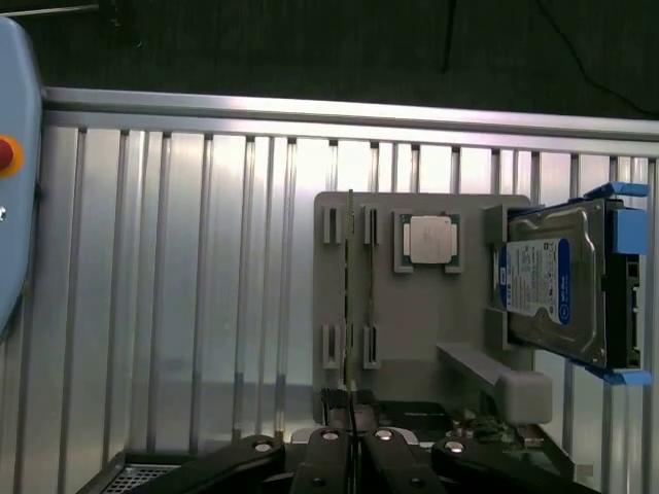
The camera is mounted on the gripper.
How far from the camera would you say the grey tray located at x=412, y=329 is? Roughly 38.0 cm from the viewpoint.
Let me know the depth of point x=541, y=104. Depth: 127.7 cm.
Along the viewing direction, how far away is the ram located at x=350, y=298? The ram located at x=350, y=298 sits about 37.4 cm away.
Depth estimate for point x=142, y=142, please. Approximately 38.4 cm.
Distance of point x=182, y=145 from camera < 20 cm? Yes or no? No
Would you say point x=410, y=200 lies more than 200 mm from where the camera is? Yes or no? Yes
